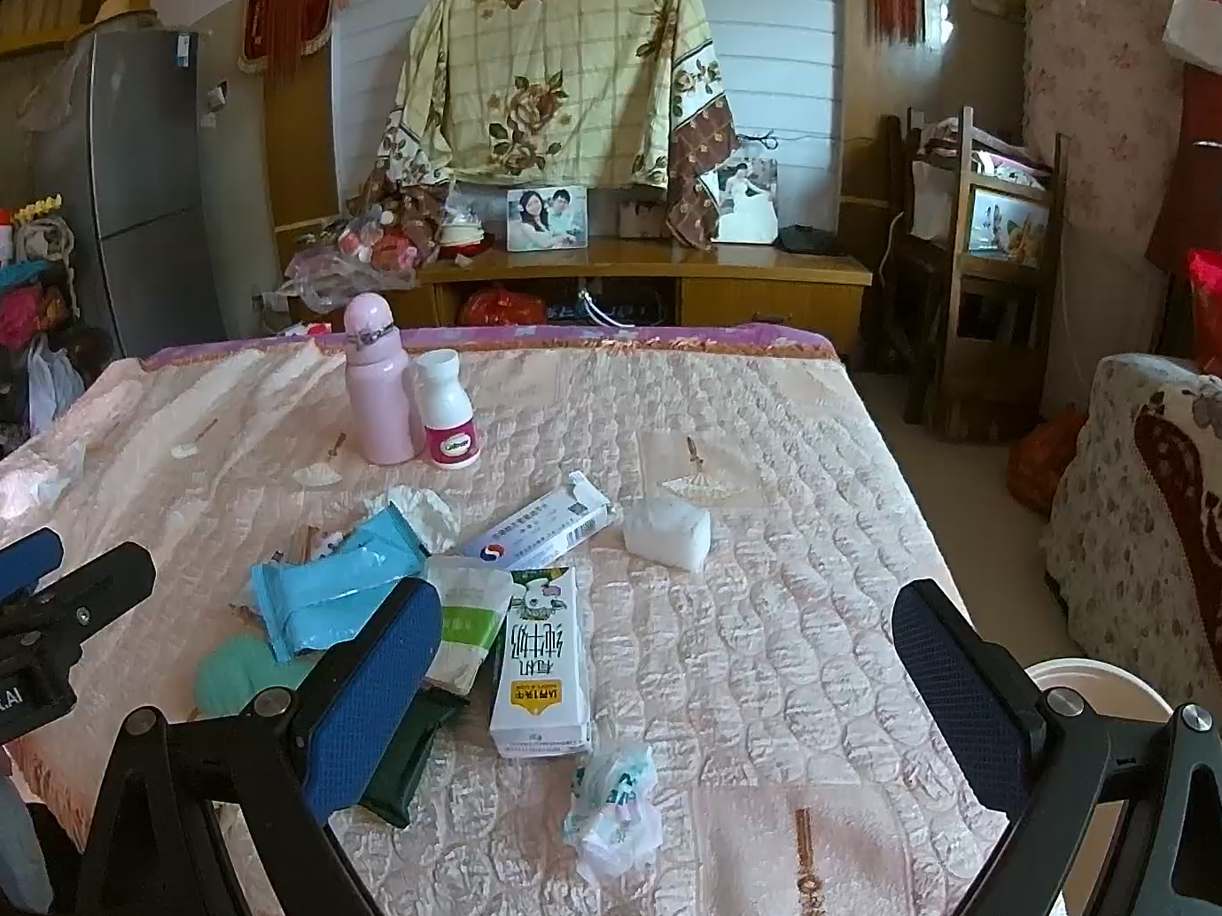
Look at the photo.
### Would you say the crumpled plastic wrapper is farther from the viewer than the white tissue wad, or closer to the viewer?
closer

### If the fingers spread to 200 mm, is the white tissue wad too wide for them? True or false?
False.

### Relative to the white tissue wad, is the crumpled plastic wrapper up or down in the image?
down

